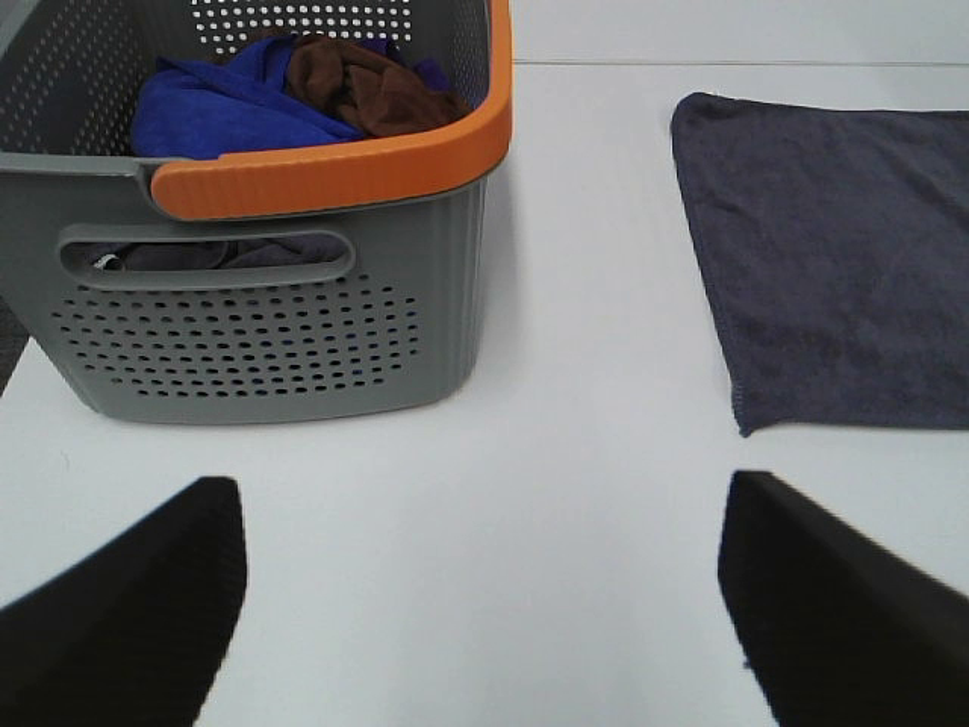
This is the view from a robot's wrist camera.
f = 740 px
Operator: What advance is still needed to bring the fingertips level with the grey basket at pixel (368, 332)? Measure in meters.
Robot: 0.250
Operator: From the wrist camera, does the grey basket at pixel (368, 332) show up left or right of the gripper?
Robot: left
